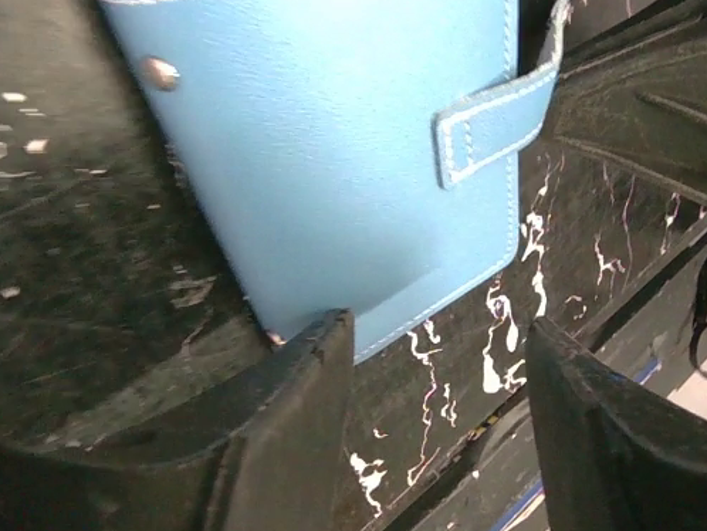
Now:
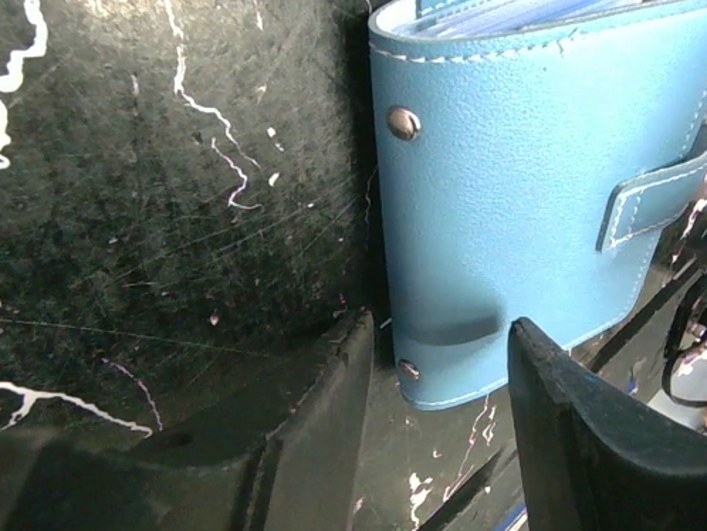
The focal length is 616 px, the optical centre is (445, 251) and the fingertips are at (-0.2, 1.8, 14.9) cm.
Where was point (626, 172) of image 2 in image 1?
[440, 98]
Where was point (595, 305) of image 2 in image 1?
[468, 249]
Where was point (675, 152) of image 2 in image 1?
[495, 72]
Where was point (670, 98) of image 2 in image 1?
[462, 12]
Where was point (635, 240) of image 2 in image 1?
[484, 172]
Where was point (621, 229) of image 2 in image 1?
[458, 160]
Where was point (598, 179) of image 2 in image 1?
[408, 109]
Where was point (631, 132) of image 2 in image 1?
[428, 54]
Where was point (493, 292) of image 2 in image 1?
[334, 244]
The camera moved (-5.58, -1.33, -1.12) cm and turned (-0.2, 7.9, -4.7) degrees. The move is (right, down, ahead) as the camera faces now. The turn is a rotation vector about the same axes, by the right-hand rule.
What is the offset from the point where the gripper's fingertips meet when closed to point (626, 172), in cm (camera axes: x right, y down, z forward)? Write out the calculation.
Same point in image 1: (440, 98)
Lens distortion: small
Corrected for the turn = (440, 98) rotated by (0.2, -7.9, 4.7) degrees = (367, 91)
Shift in x = 367 - 626 = -259 px
Pixels from centre = 367 - 445 = -78 px
Depth = (focal length * move right - pixels from centre * move ahead) / shift = (616 * (-5.58) - (-78) * (-1.12)) / (-259) = (-3437.28 - 87.36) / (-259) = -3524.64 / (-259) = 13.6 cm
Right of the camera = (x - centre x) * depth / focal length = (626 - 445) * 13.6 / 616 = 4.0 cm
Down from the camera = (y - centre y) * depth / focal length = (172 - 251) * 13.6 / 616 = -1.7 cm
From the fingertips = (right, down, depth) - fingertips = (4.0, -1.7, 13.6) - (-0.2, 1.8, 14.9) = (4.2, -3.5, -1.3) cm
Would closing now pinch that exact spot? no
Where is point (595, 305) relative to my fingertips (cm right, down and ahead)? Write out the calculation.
Same point in image 1: (468, 249)
Lens distortion: small
Corrected for the turn = (468, 249) rotated by (0.2, -7.9, 4.7) degrees = (383, 245)
Shift in x = 383 - 595 = -212 px
Pixels from centre = 383 - 445 = -62 px
Depth = (focal length * move right - pixels from centre * move ahead) / shift = (616 * (-5.58) - (-62) * (-1.12)) / (-212) = (-3437.28 - 69.44) / (-212) = -3506.72 / (-212) = 16.5 cm
Right of the camera = (x - centre x) * depth / focal length = (595 - 445) * 16.5 / 616 = 4.0 cm
Down from the camera = (y - centre y) * depth / focal length = (305 - 251) * 16.5 / 616 = 1.4 cm
From the fingertips = (right, down, depth) - fingertips = (4.0, 1.4, 16.5) - (-0.2, 1.8, 14.9) = (4.2, -0.4, 1.6) cm
Would closing now pinch that exact spot? maybe
